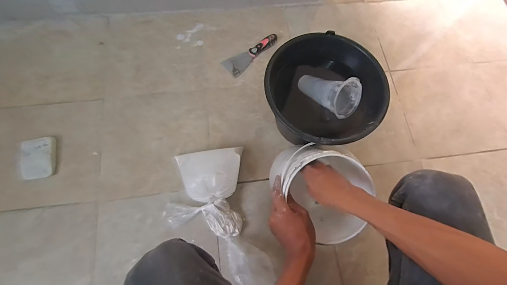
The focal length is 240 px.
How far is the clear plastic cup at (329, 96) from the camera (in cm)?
61.3
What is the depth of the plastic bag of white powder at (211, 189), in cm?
60.2
